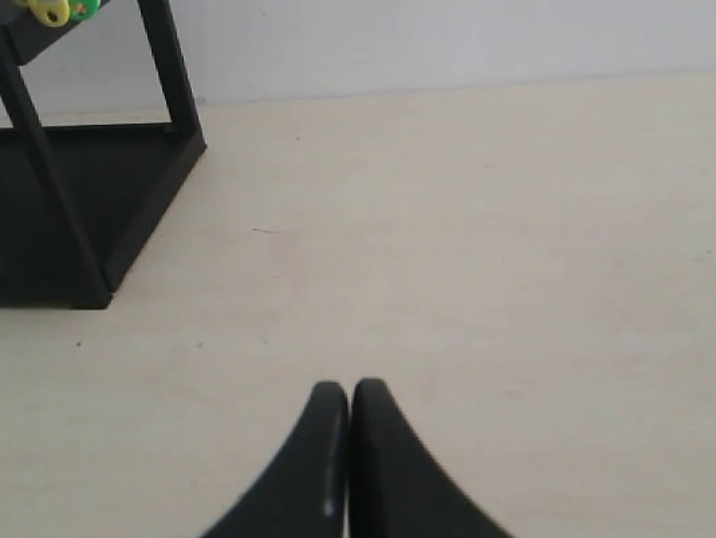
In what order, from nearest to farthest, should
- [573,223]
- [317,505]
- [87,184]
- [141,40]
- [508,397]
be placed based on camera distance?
[317,505]
[508,397]
[573,223]
[87,184]
[141,40]

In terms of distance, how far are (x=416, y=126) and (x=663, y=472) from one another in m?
0.378

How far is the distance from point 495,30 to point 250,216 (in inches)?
11.81

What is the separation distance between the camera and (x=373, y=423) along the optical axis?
0.099 meters

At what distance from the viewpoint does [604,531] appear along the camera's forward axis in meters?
0.279

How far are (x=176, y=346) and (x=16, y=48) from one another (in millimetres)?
180

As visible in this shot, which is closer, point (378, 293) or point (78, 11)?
point (78, 11)

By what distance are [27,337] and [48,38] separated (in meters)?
0.180

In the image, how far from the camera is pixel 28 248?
1.473 ft

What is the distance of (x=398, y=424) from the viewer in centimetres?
9.9

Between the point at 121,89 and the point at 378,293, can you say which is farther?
the point at 121,89

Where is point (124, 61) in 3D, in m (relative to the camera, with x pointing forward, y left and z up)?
(0.649, 0.231, 0.205)

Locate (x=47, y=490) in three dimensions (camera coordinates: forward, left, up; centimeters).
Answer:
(32.3, 14.9, -10.6)

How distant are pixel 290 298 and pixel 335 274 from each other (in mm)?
35

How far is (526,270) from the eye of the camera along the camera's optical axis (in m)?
0.418

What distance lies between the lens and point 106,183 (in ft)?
1.708

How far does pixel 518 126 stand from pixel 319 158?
17.5 centimetres

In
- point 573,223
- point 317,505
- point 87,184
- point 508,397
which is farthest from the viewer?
point 87,184

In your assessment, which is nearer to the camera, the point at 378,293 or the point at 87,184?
the point at 378,293

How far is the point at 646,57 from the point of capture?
61.9 centimetres

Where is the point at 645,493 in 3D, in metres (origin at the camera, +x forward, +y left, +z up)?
(0.291, -0.124, -0.097)

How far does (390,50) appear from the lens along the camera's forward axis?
2.073 ft

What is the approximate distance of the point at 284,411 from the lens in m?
0.347
